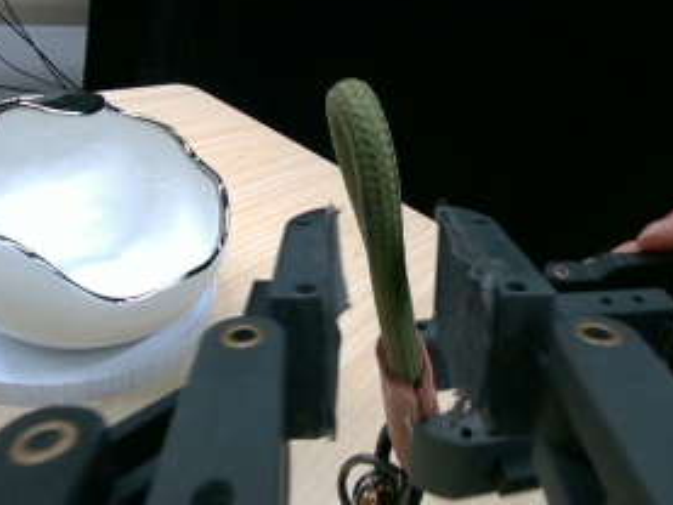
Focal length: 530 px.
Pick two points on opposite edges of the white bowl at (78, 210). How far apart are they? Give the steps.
Physical span ≈ 12.7 cm
Opposite edges: (24, 338), (124, 111)
Span in pixels = sqrt((124 - 24)^2 + (338 - 111)^2) = 248 px
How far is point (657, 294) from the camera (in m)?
0.160
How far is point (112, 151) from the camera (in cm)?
30.5
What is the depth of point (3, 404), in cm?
24.2
